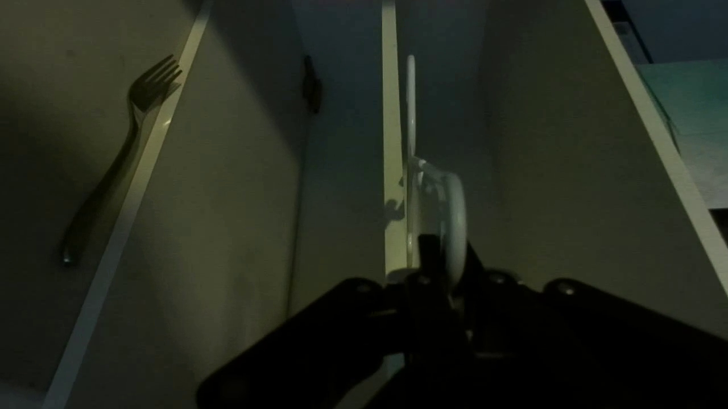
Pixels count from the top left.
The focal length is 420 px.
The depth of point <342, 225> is 28.4 in.
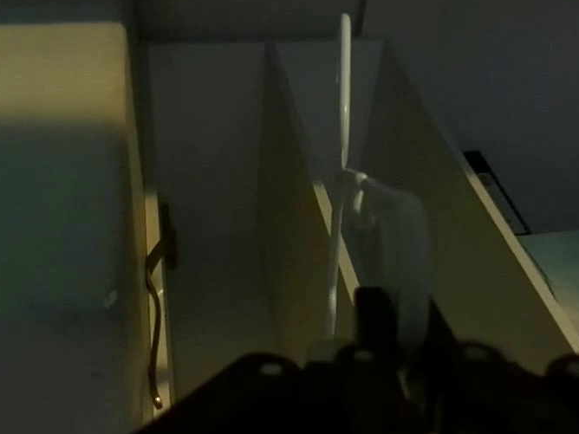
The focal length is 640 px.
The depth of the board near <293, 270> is 33.5 in.
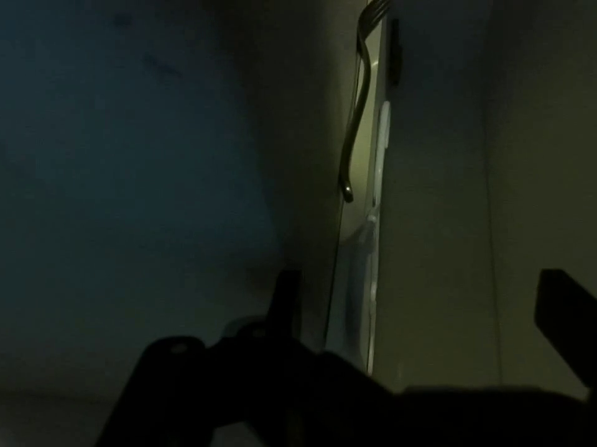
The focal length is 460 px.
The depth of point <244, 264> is 5.9 in.
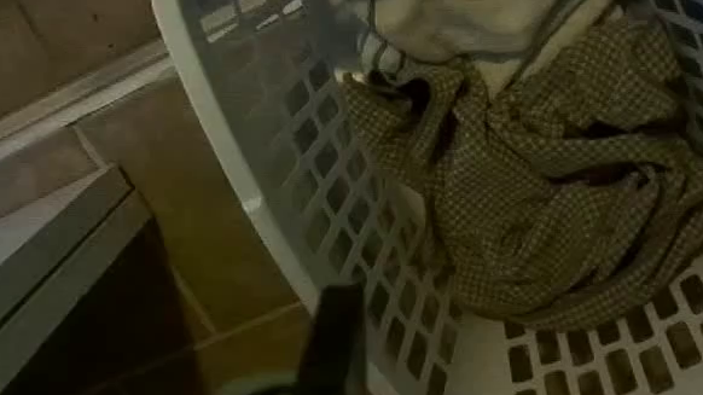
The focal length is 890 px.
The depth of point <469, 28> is 29.4 in.
